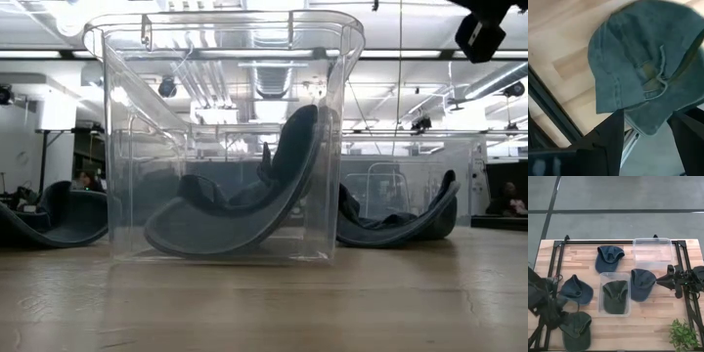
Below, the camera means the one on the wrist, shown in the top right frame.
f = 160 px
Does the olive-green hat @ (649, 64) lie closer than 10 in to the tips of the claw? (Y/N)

Y

